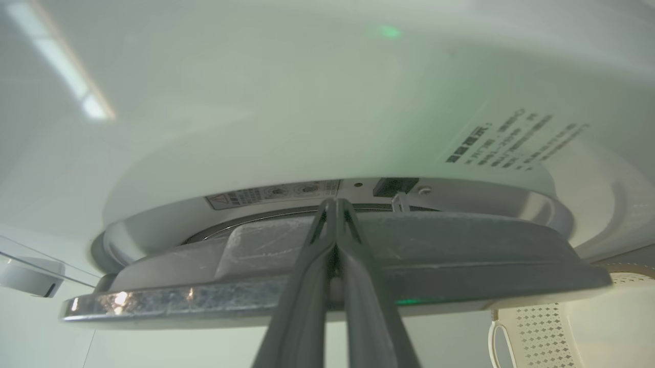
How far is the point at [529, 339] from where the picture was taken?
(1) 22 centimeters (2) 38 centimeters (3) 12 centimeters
2

